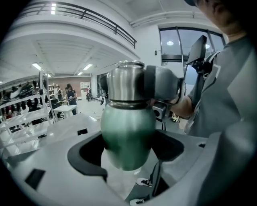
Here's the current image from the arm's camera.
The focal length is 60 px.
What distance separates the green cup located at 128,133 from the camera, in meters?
0.09
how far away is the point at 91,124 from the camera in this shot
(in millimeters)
680
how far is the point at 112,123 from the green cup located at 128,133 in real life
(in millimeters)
29
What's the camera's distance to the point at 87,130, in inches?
23
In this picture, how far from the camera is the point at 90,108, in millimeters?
3669
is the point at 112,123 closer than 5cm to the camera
no
